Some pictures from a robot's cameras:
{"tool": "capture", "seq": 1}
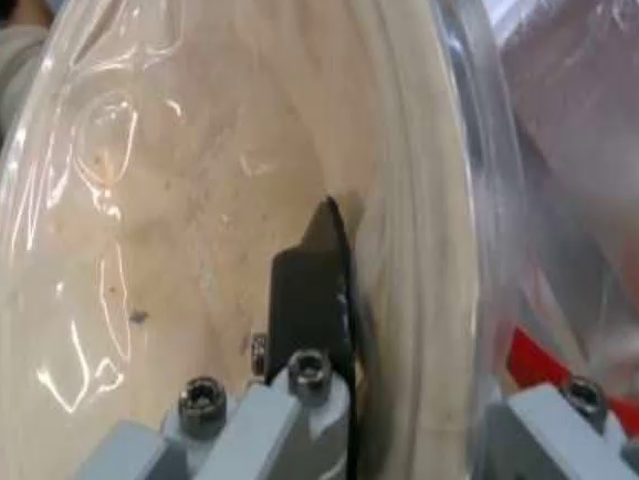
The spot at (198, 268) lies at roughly 19 centimeters from the camera.
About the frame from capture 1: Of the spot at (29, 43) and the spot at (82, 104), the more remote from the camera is the spot at (29, 43).
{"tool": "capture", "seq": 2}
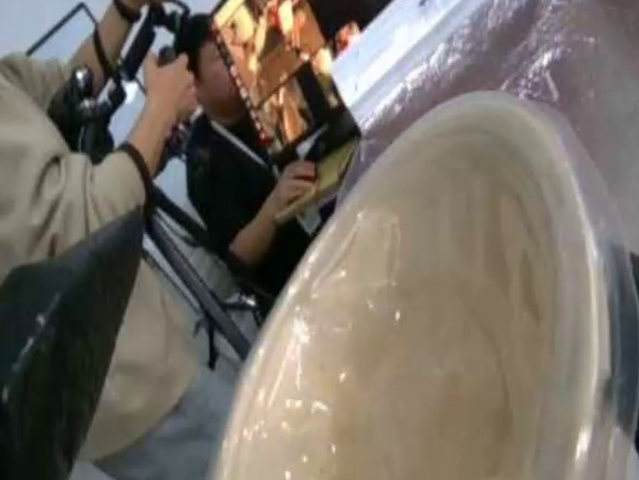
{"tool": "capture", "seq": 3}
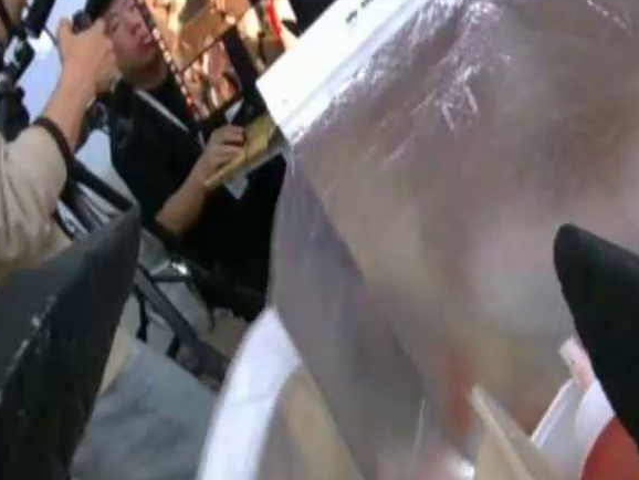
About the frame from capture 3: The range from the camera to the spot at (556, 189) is 35 centimeters.
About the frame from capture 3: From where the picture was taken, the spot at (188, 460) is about 109 centimeters away.
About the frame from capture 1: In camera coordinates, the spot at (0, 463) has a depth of 17 centimeters.
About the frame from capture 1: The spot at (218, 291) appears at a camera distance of 18 centimeters.
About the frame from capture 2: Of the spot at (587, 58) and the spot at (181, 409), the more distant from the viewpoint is the spot at (181, 409).
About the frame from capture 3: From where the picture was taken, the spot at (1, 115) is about 98 centimeters away.
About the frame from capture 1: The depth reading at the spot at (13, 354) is 18 centimeters.
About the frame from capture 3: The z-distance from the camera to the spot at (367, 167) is 34 centimeters.
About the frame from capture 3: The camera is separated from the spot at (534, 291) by 37 centimeters.
